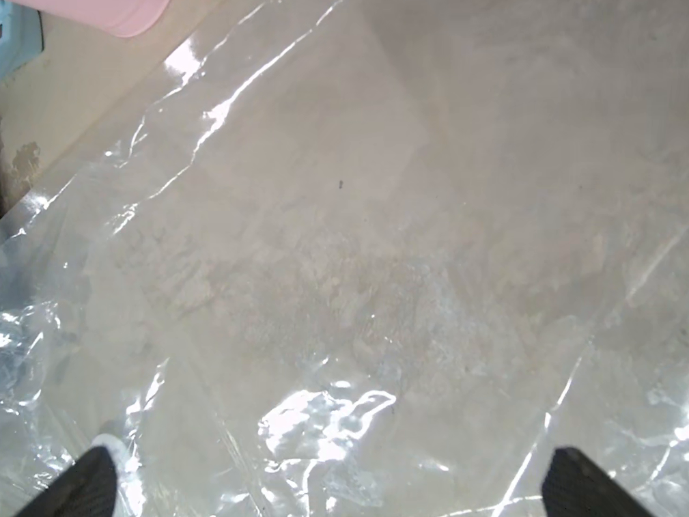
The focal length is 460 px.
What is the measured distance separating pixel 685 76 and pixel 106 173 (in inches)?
12.27

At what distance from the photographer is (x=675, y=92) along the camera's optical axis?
0.159 metres

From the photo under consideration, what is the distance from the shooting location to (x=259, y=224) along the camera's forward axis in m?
0.247

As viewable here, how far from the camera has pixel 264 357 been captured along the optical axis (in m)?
0.256

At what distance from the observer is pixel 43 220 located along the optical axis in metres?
0.340

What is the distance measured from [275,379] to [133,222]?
136 mm

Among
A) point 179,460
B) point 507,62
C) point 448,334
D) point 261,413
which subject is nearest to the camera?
point 507,62

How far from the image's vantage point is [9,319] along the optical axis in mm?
375

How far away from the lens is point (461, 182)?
196mm

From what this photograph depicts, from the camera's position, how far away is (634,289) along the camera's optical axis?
17.2cm

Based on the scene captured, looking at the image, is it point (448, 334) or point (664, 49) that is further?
point (448, 334)

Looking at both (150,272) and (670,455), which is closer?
(670,455)

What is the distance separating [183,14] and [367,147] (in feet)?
0.458

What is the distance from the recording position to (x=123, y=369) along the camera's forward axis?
1.031 ft

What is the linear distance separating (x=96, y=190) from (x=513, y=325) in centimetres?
27.5

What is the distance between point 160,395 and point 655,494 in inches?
10.36

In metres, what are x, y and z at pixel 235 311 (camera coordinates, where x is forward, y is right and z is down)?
(0.262, -0.062, 0.027)

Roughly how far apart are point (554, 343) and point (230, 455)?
0.190 m

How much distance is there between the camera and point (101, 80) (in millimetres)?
294

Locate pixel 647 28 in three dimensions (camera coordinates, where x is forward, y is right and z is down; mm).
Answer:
(159, 106, -76)

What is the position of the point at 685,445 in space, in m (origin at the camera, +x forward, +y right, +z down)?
(0.172, 0.121, 0.062)

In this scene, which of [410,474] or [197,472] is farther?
[197,472]

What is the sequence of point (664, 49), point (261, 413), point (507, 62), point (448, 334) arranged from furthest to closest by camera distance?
point (261, 413), point (448, 334), point (507, 62), point (664, 49)
